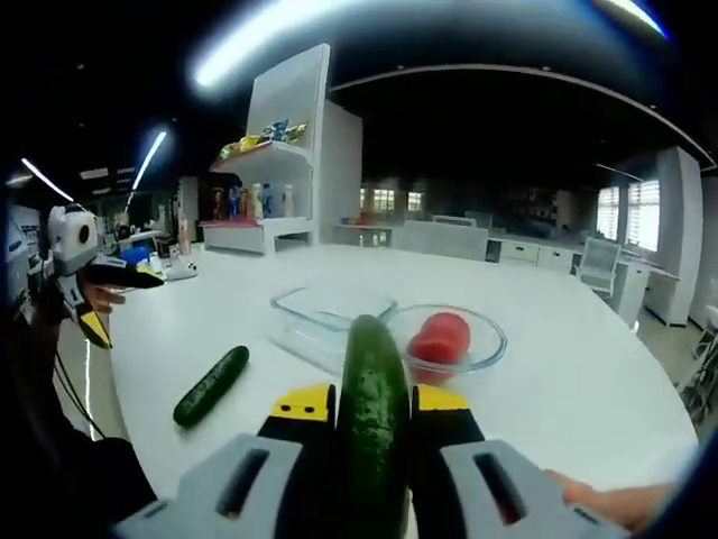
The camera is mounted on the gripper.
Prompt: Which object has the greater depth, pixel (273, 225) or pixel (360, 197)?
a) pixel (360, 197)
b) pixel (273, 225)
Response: a) pixel (360, 197)

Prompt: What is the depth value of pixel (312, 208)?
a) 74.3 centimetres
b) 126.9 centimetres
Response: b) 126.9 centimetres

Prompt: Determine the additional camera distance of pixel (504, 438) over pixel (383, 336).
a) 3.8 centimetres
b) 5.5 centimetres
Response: a) 3.8 centimetres

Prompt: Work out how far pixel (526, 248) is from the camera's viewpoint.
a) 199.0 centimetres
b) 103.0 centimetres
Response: a) 199.0 centimetres

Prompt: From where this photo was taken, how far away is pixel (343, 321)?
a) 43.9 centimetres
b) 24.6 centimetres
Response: a) 43.9 centimetres

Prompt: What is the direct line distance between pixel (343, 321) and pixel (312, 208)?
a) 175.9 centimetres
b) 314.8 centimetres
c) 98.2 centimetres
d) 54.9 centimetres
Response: c) 98.2 centimetres

